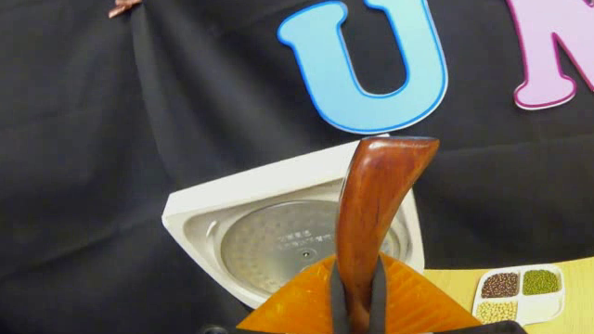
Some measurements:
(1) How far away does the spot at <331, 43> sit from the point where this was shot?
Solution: About 21.0 in
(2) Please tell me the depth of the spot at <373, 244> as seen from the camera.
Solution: About 4.4 in
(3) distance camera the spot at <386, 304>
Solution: About 3.8 in
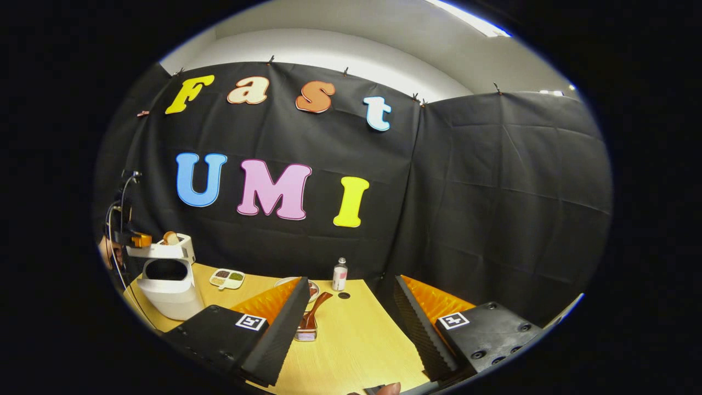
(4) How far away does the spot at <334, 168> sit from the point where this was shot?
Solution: About 35.3 in
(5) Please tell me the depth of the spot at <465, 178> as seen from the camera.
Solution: About 29.9 in
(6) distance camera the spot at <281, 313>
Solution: About 3.2 in
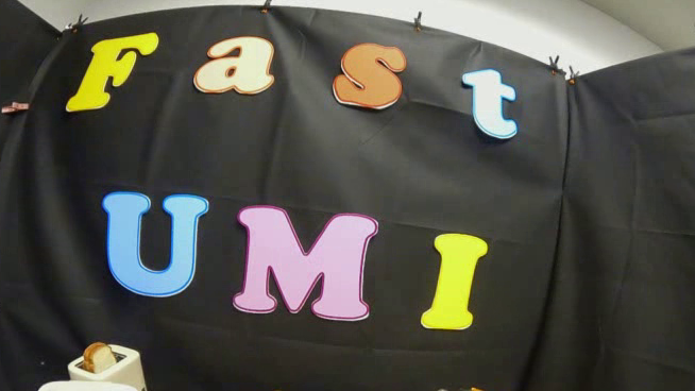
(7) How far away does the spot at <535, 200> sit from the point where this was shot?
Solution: About 37.6 in
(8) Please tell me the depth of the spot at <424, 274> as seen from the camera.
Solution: About 34.0 in
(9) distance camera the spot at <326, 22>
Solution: About 38.7 in
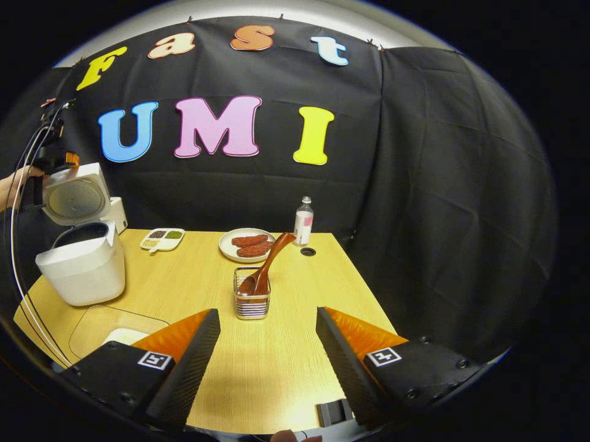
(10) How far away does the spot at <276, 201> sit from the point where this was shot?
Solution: About 34.1 in
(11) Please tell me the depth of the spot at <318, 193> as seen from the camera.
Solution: About 35.3 in
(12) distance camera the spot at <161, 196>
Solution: About 28.3 in
